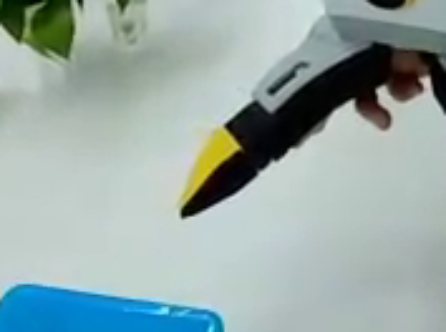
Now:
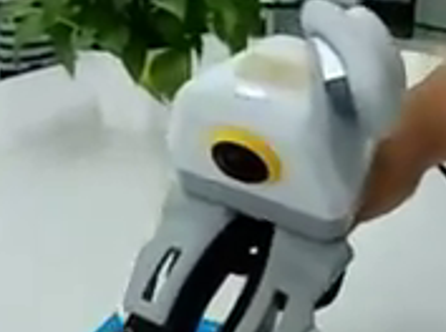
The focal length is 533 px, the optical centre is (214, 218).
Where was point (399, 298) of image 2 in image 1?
[312, 226]
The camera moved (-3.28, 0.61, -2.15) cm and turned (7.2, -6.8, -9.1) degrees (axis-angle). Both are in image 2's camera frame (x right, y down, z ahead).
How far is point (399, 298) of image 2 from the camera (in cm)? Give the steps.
Match in image 1: (312, 226)
Lens distortion: too large to triangulate
Depth by eye ≈ 40.4 cm
